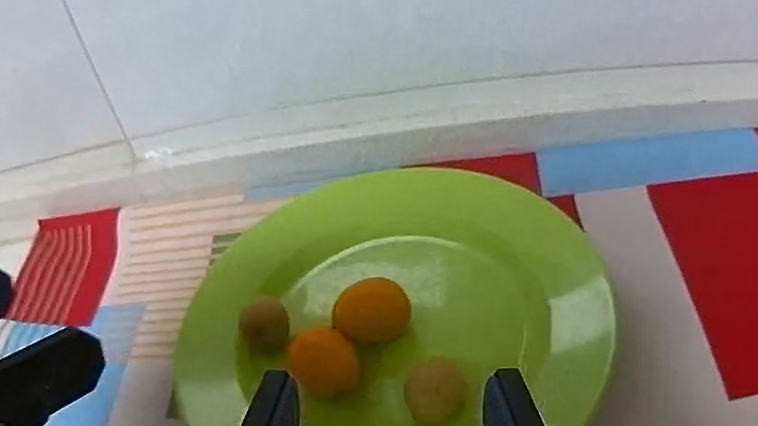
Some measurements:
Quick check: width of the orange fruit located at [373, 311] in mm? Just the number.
37
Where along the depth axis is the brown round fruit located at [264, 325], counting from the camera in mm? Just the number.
281
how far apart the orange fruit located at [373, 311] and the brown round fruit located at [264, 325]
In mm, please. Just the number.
59
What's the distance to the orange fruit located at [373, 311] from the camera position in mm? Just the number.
265
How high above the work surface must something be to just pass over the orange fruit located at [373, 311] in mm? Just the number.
32
